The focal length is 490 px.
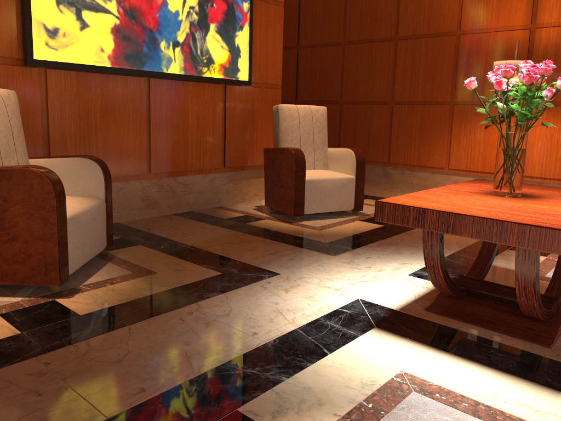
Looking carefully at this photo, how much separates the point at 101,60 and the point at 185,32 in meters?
0.79

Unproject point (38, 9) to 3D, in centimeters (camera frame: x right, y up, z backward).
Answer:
(-153, 115, -306)

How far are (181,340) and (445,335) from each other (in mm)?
1061

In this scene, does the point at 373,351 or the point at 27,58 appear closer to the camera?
the point at 373,351

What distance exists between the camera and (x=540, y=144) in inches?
204

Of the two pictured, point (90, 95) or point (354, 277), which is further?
point (90, 95)

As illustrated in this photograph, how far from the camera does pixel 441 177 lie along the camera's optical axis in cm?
599

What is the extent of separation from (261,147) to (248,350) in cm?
321

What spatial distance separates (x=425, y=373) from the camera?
167cm

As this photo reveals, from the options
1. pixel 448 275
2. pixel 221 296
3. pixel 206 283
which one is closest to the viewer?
pixel 448 275

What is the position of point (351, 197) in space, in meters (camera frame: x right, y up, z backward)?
(0.62, -0.05, -4.27)

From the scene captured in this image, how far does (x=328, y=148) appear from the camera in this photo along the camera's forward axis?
4601 millimetres

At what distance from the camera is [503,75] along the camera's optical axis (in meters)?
2.13

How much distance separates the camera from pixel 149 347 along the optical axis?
180cm

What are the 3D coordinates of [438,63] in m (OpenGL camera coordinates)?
(1.89, 1.53, -5.83)

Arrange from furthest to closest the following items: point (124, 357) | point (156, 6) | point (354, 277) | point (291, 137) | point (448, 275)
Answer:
point (291, 137)
point (156, 6)
point (354, 277)
point (448, 275)
point (124, 357)

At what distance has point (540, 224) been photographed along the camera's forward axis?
160 cm

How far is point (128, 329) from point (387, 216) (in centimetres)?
113

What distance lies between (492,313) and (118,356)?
156 centimetres

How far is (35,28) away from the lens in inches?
121

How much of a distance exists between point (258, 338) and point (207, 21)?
2.99 meters

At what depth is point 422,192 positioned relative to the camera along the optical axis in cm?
222

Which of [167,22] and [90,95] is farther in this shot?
[167,22]
